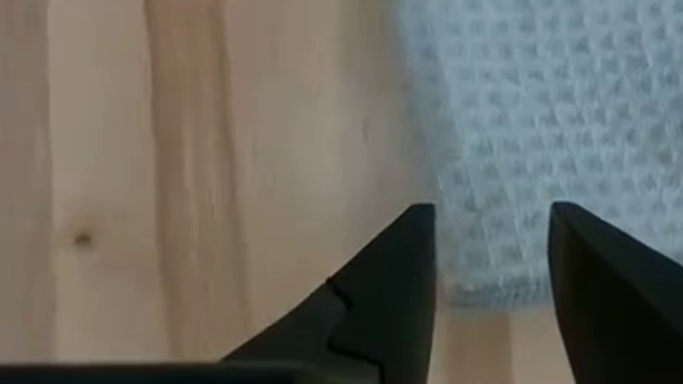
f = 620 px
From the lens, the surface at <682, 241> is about 15.7 cm away.
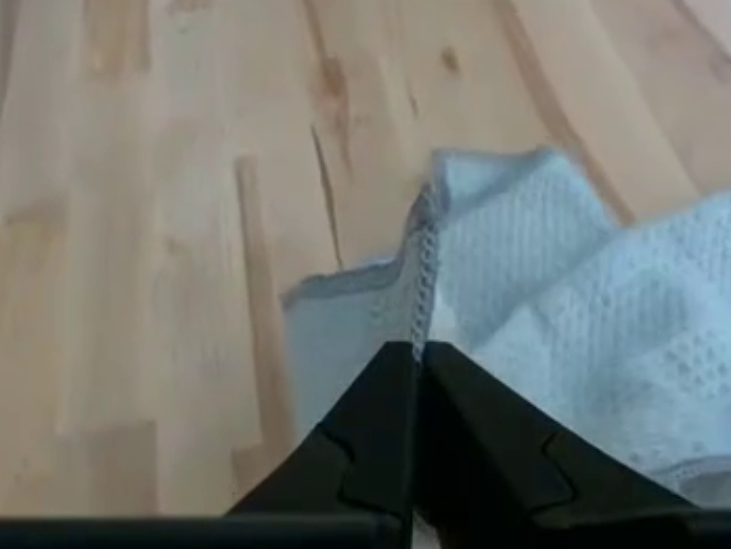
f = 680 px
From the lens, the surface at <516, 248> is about 30.4 cm away.
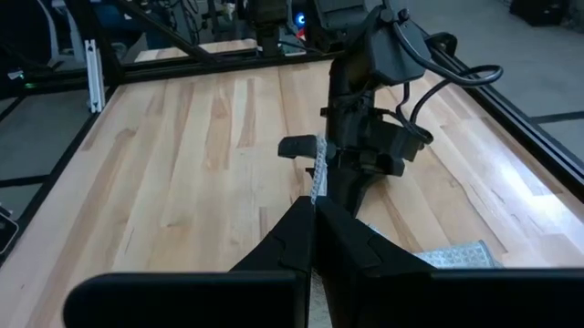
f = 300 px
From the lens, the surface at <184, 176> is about 45.0 cm away.
